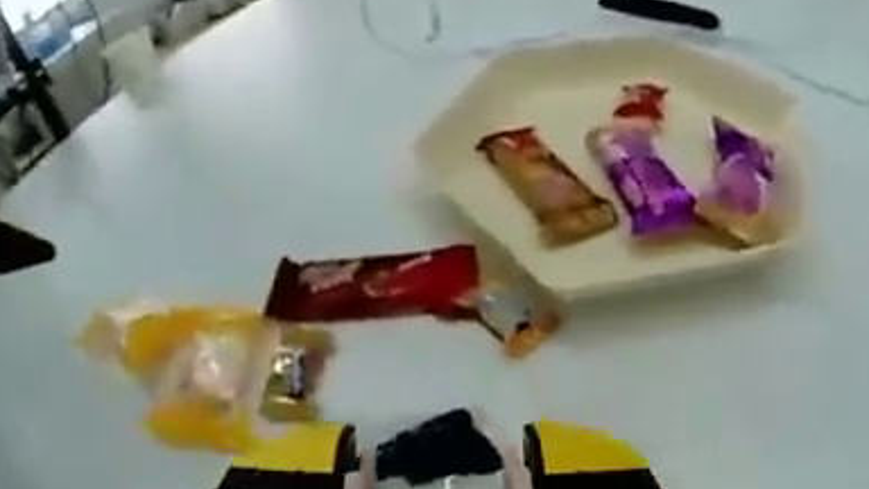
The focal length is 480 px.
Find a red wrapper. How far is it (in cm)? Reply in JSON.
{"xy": [349, 288], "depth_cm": 20.6}
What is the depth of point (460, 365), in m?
0.180
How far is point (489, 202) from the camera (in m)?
0.239
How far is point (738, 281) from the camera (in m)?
0.176
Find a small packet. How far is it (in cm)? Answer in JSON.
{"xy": [571, 213], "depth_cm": 20.9}
